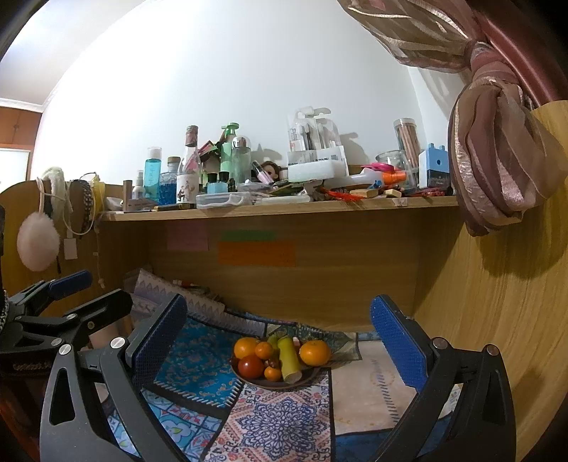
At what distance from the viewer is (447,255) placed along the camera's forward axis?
12.49 inches

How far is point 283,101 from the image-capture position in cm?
51.2

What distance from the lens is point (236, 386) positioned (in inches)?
13.79

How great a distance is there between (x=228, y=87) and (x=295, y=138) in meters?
0.30

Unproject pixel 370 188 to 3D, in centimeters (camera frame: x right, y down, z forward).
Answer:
(13.8, -7.0, 30.2)

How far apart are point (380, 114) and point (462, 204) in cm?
42.1

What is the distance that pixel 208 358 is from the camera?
1.402 feet

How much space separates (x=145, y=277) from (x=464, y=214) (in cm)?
56.4

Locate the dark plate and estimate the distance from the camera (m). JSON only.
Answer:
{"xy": [256, 381], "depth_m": 0.355}

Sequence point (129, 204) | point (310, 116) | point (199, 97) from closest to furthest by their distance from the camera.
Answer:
point (129, 204), point (310, 116), point (199, 97)

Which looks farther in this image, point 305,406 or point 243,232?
point 243,232

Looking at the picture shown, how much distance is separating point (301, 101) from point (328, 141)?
6.39 inches

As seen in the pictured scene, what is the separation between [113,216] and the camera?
38.8 cm

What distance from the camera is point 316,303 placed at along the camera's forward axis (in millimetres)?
531

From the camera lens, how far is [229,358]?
0.44m

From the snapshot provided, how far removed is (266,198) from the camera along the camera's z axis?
1.056 ft

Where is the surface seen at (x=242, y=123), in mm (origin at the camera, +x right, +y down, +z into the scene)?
(-95, -306, 541)

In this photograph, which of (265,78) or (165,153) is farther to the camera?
(165,153)
